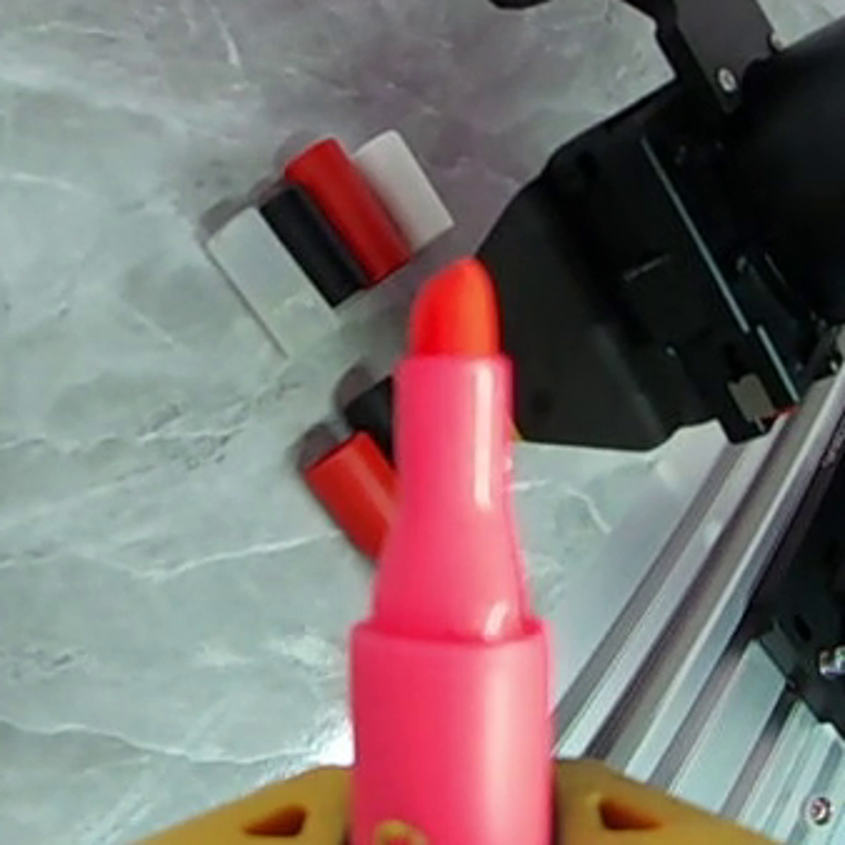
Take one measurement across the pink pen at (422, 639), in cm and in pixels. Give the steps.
Real size ≈ 1.4 cm
Opposite edges: (351, 639), (548, 641)
Apparent size = √((548 − 351)² + (641 − 639)²) = 197 px
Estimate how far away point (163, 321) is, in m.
0.24
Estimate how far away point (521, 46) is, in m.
0.36
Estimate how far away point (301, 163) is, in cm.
26.4
